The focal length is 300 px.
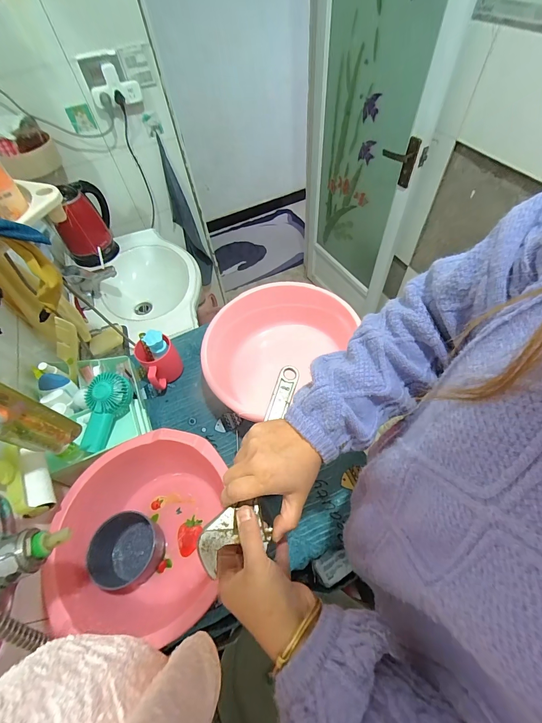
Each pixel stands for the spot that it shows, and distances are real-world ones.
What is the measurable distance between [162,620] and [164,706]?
1.229 feet

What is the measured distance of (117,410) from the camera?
0.559 m

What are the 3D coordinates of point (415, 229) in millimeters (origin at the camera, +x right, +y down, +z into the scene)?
(573, -522, 1188)

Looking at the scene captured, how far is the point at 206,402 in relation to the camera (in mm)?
682

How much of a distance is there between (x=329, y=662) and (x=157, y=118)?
1377mm

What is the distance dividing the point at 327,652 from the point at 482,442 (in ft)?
0.621

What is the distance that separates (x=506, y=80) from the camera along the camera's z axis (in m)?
0.781

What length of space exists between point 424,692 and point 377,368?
0.257 m

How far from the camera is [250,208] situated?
8.050ft

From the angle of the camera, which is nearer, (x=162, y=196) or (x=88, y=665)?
(x=88, y=665)

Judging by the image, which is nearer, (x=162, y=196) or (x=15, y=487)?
(x=15, y=487)

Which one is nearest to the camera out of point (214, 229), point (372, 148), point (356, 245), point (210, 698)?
point (210, 698)

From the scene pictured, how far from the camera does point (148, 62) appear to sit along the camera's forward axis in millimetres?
916

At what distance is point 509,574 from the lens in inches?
5.92

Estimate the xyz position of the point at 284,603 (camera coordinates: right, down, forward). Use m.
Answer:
(0.011, 0.195, 0.242)

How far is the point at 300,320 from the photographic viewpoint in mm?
747

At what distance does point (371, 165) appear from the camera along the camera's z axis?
3.778 feet

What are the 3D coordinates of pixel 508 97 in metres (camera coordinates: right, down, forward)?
(0.645, -0.715, 0.814)

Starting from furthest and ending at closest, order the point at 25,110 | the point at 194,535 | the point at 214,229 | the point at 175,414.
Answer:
the point at 214,229, the point at 25,110, the point at 175,414, the point at 194,535

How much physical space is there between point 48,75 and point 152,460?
3.616ft

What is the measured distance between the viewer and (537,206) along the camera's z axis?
0.232m

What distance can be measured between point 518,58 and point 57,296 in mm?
1180

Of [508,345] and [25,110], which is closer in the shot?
[508,345]
